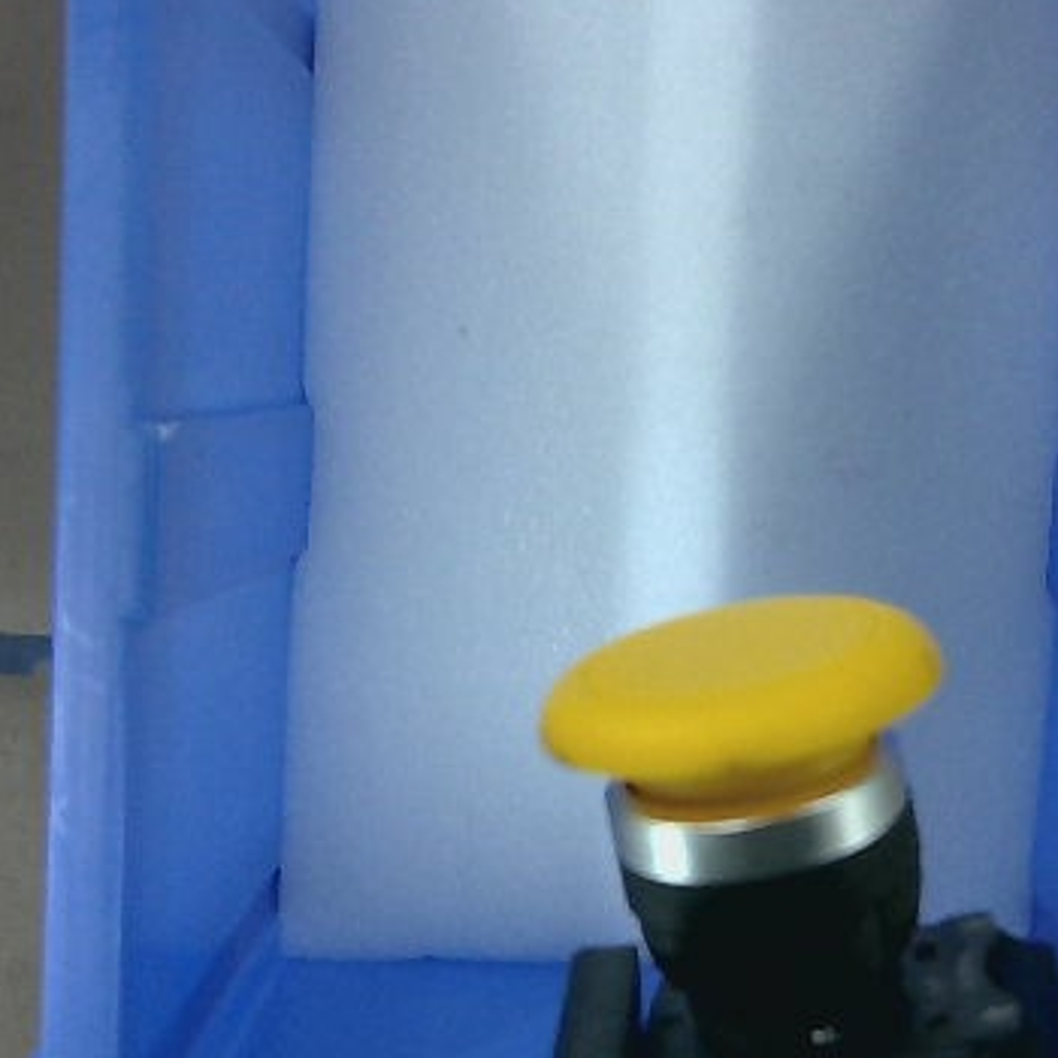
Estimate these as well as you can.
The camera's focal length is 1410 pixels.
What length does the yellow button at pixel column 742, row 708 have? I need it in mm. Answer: close to 42 millimetres
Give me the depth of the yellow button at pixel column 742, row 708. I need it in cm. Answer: The depth is 13.8 centimetres.
